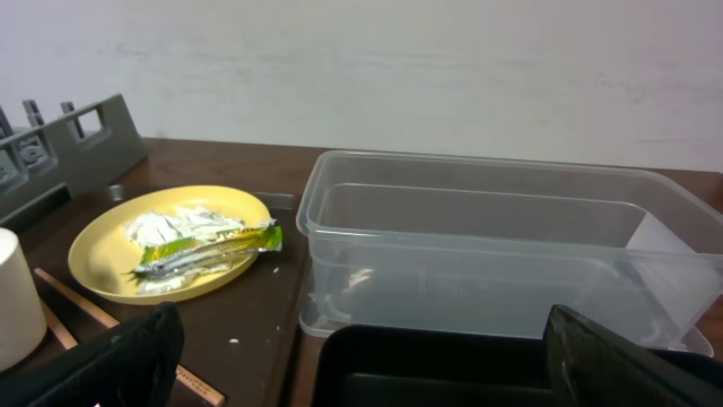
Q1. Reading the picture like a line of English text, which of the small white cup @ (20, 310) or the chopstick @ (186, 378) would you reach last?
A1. the chopstick

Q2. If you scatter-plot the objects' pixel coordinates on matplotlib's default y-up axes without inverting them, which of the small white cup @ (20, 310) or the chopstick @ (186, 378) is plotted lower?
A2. the small white cup

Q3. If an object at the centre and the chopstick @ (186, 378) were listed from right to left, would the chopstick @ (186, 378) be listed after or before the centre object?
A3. after

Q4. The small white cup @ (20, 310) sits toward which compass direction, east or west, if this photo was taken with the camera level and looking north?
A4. west

